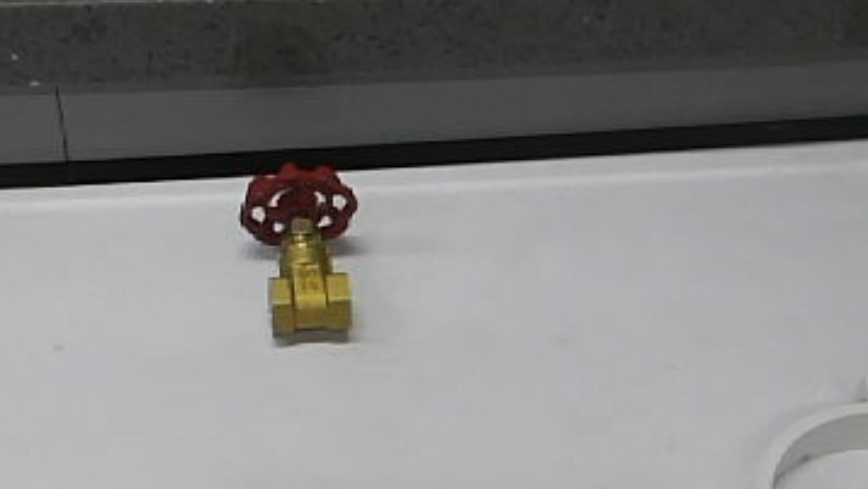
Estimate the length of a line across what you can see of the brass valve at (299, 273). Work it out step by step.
Physical span ≈ 7.3 cm
Endpoints: (299, 169), (299, 332)
Span in the image = 332 - 169 = 163 px
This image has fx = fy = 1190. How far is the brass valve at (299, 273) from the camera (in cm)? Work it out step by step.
Distance from the camera = focal length · physical span / span in the image = 1190 · 7.3 / 163 = 53.3 cm
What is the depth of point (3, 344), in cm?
50.2
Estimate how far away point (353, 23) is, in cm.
54.0
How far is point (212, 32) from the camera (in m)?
0.536
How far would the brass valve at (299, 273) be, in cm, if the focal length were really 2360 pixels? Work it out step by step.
Distance from the camera = focal length · physical span / span in the image = 2360 · 7.3 / 163 = 105.7 cm
